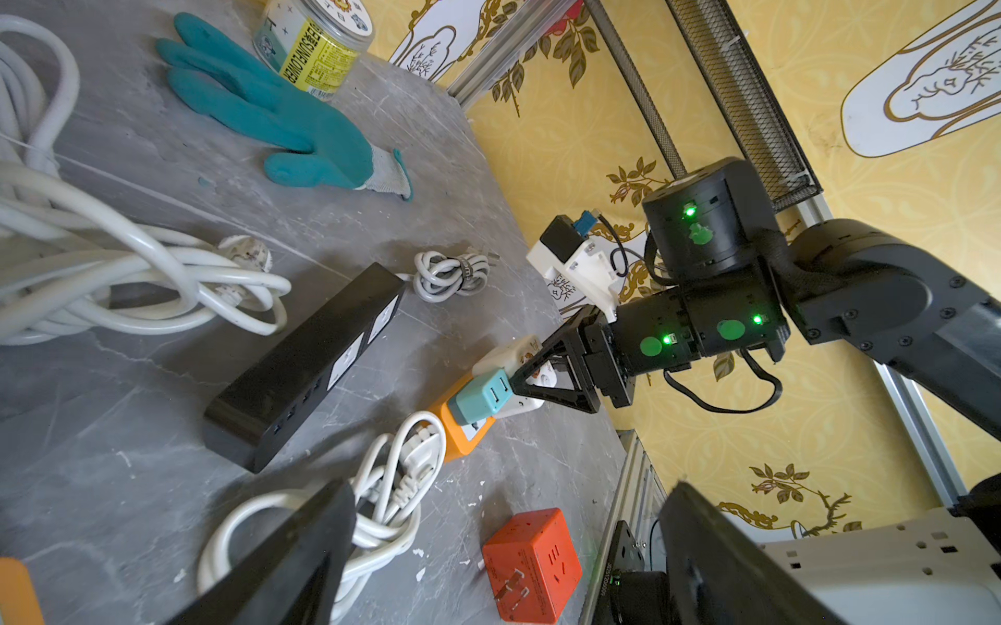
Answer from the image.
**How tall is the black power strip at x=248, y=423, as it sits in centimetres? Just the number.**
5.5

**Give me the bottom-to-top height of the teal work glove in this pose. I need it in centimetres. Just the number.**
2.7

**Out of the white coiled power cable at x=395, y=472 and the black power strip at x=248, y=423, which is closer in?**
black power strip

